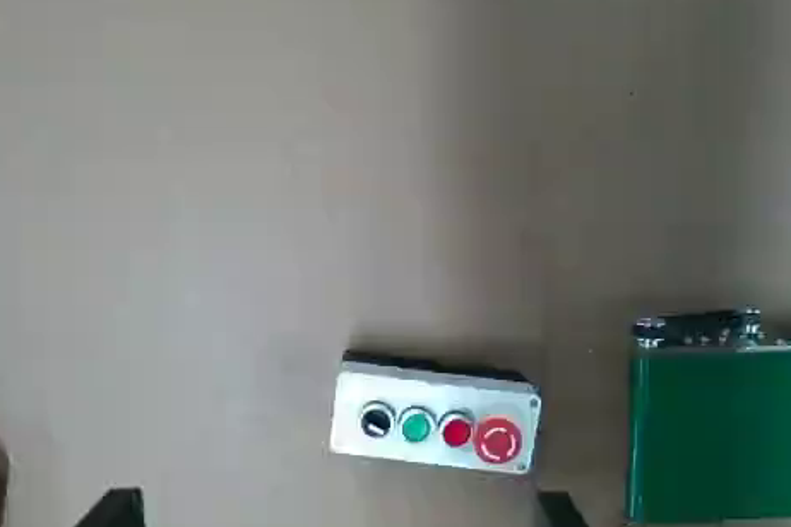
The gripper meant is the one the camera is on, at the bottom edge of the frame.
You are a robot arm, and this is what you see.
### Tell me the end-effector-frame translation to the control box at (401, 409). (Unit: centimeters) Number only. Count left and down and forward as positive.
[-2.0, 10.0, 38.4]

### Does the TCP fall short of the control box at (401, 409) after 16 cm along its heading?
Yes.

